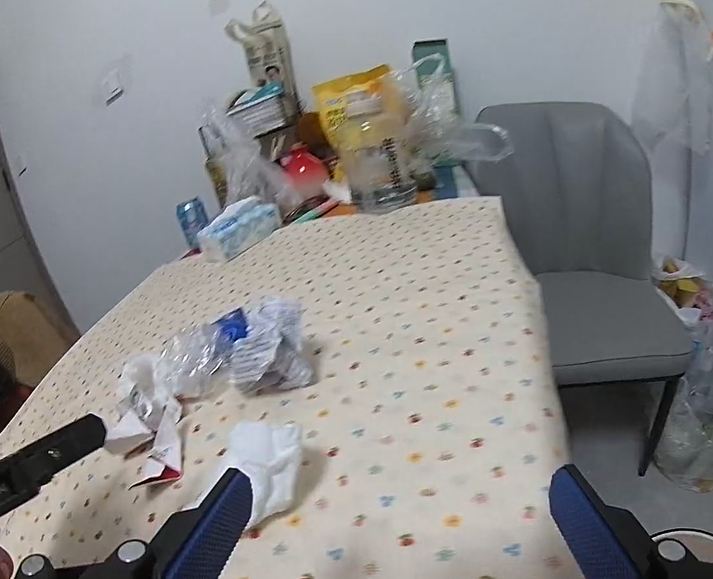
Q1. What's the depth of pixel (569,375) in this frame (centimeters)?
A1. That's 66.8 centimeters.

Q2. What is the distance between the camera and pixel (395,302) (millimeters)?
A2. I'd estimate 394 millimeters.

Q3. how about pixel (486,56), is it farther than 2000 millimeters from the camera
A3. No

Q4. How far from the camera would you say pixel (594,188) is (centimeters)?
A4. I'd say 87.8 centimeters.

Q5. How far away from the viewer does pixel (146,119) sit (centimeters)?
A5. 116.3 centimeters.

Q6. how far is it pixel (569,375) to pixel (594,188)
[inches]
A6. Estimated: 20.7 inches.

